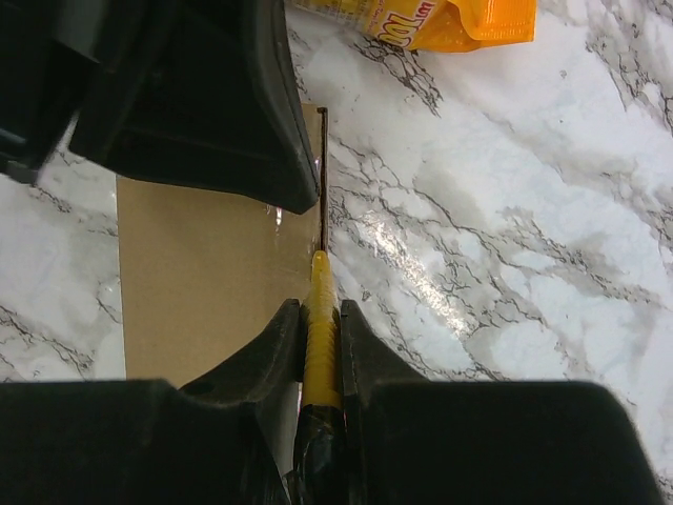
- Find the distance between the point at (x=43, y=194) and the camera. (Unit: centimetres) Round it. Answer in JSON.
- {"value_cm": 24}
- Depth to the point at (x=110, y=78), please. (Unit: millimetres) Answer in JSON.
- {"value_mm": 97}
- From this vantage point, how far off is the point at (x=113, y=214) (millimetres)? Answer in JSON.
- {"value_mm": 241}
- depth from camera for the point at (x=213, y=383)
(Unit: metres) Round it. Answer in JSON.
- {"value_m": 0.08}
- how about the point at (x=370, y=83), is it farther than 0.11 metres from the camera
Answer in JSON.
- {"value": true}
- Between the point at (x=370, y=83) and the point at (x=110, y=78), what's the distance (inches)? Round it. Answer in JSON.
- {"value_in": 7}
